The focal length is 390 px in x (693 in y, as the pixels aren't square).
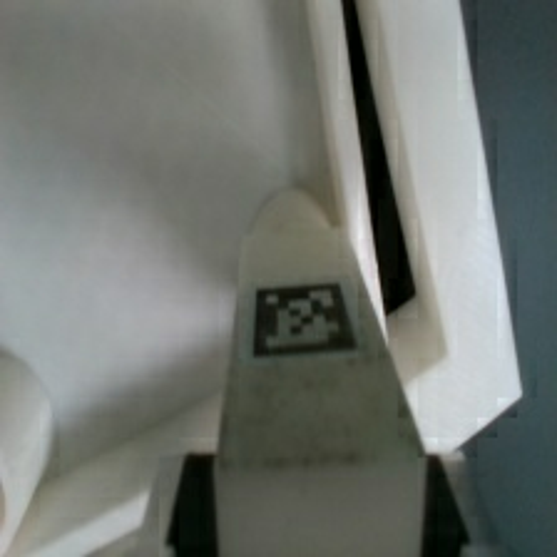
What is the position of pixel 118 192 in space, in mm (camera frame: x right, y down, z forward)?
(-57, -16, 137)

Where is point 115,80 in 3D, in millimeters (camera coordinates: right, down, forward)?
(-55, -36, 130)

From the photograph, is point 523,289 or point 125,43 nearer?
point 125,43

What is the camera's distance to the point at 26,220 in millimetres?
138

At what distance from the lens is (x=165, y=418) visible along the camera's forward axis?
145 mm

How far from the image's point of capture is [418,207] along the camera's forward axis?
0.118 metres

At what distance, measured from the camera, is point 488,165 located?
0.142 m

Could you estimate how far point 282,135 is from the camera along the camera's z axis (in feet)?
0.443

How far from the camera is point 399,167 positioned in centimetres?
12.0

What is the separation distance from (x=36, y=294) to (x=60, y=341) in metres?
0.013

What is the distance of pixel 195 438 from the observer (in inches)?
5.26

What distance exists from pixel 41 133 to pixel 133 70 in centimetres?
3.4

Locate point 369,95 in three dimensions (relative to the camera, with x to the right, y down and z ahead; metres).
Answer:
(0.028, -0.033, 0.128)

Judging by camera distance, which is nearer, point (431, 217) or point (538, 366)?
point (431, 217)

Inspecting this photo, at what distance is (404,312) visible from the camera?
0.137m

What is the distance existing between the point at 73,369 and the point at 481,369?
141 millimetres

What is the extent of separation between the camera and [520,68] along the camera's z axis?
0.136 m

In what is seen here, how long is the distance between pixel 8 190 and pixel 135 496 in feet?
0.246

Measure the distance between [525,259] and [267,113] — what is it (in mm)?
103
